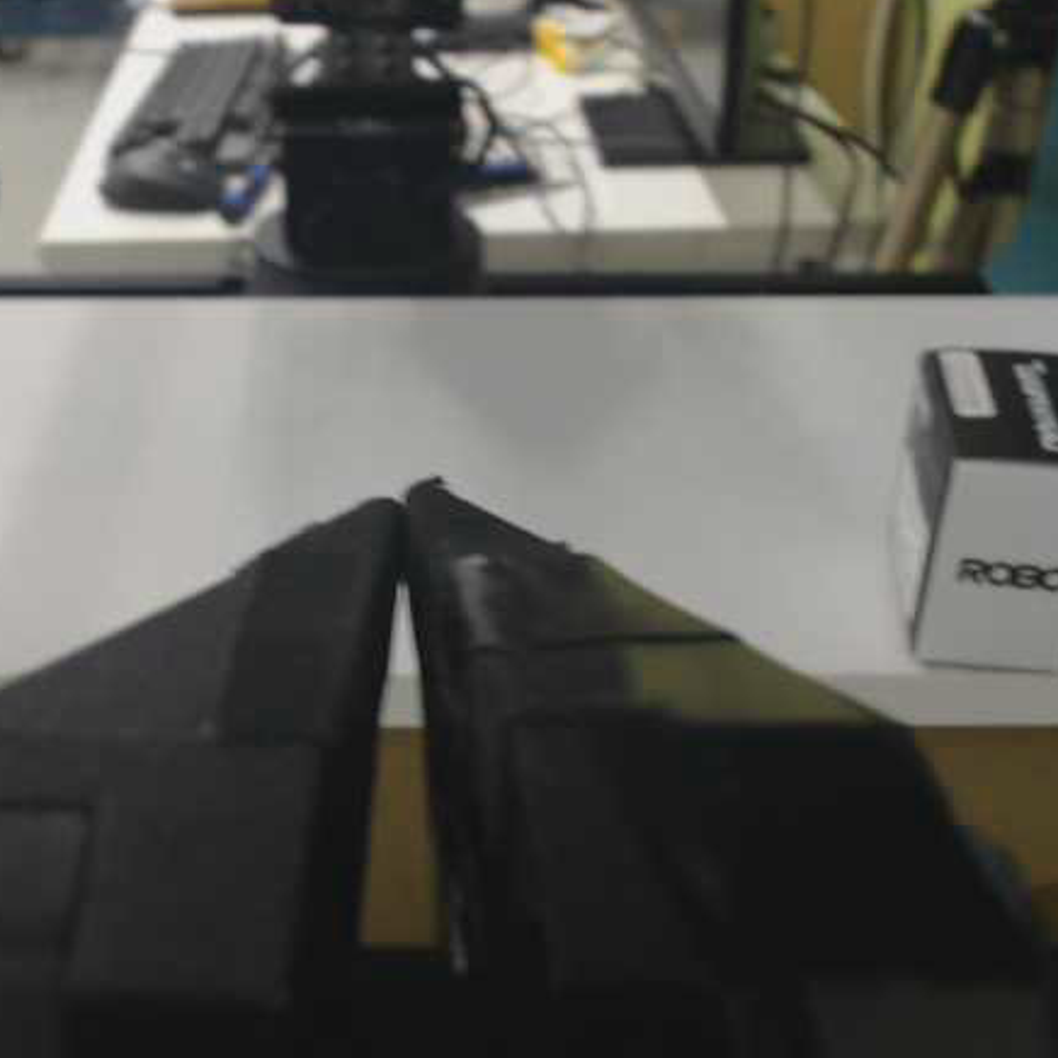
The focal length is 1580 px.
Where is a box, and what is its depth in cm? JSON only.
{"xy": [1020, 513], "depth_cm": 35.3}
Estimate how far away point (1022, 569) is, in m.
0.359
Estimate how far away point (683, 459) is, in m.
0.457
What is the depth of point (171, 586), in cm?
40.6
